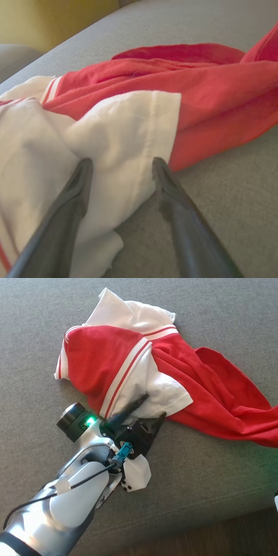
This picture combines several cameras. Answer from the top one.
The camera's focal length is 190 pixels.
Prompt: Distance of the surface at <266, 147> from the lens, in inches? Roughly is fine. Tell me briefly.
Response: Maybe 6 inches.

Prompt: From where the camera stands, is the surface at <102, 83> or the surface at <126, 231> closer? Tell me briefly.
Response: The surface at <126, 231> is nearer the lens.

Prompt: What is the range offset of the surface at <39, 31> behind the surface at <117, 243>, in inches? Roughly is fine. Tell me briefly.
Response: 15 inches.

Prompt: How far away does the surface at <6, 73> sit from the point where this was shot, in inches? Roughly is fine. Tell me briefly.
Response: 18 inches or so.

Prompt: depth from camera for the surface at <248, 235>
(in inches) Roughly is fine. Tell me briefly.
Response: Estimated at 5 inches.

